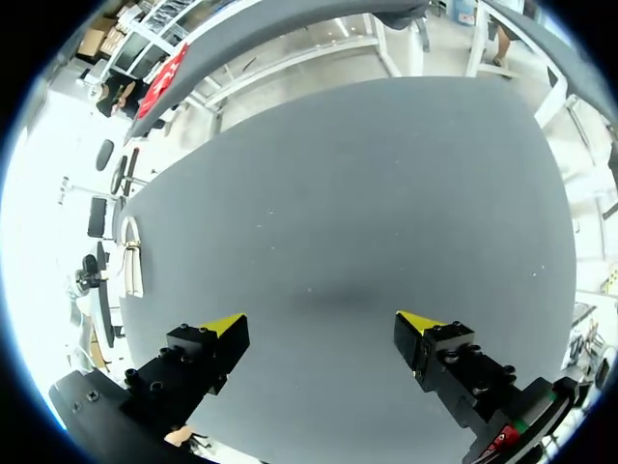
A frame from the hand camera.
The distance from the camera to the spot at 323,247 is 9.0 inches.
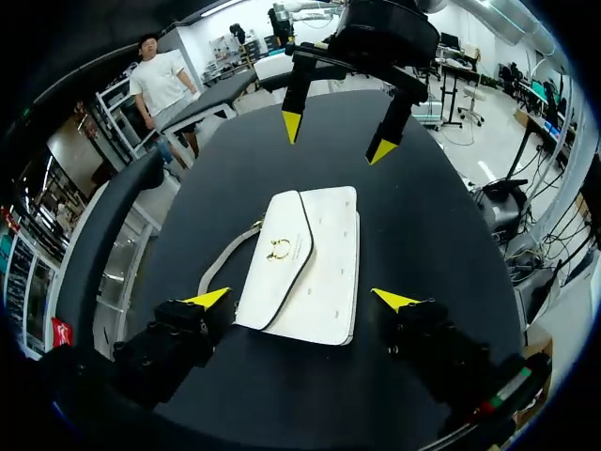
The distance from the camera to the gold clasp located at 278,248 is 9.7 inches.
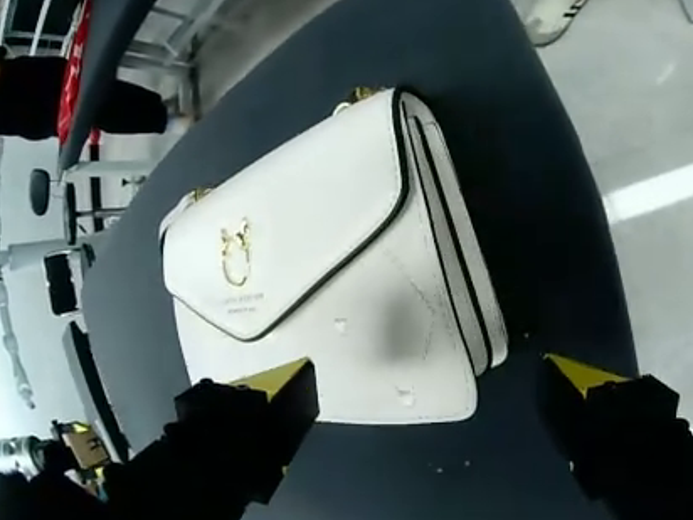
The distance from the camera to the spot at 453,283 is 4.5 inches.
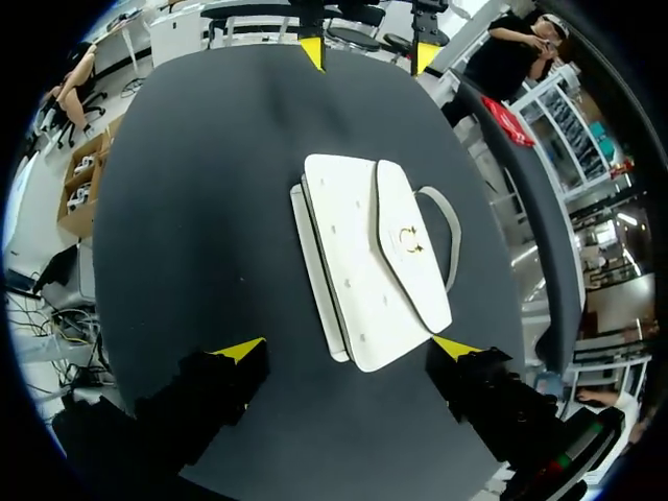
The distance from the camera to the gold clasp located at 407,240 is 8.1 inches.
